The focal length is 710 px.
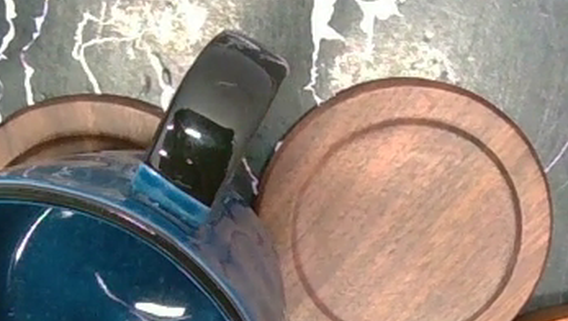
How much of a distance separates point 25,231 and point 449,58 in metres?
0.12

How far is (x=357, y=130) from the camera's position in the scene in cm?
20.7

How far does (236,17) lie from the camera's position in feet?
0.68

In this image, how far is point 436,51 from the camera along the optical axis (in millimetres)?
209

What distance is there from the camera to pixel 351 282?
21.4 cm

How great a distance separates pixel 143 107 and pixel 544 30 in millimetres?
117

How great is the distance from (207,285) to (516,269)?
0.422ft

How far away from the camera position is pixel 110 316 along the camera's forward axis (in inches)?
6.72

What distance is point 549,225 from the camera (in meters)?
0.21

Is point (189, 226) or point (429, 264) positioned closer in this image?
point (189, 226)

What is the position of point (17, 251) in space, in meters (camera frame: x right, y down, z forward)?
(-0.061, 0.021, 0.164)

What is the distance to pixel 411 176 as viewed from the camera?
20.9 centimetres

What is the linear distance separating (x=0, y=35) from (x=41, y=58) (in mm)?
13

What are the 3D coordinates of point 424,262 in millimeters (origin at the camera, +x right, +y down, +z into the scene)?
(43, 31, 213)

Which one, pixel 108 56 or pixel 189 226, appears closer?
pixel 189 226

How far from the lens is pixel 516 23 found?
208 mm

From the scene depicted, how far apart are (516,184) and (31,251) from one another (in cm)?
13.5

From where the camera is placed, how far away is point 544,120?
21.2 centimetres

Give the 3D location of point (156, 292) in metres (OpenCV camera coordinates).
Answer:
(-0.031, 0.032, 0.172)

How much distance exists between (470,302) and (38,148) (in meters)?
0.14
